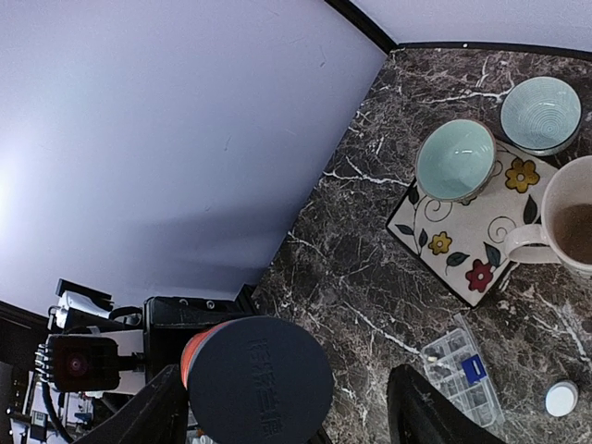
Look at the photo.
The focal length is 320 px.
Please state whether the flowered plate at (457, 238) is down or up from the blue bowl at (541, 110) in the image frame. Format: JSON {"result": "down"}
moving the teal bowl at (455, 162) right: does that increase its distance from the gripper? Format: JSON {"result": true}
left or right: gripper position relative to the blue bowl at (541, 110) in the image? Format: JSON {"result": "left"}
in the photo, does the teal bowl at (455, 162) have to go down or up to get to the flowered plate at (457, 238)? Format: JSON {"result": "down"}
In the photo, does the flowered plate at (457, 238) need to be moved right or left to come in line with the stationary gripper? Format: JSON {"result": "left"}
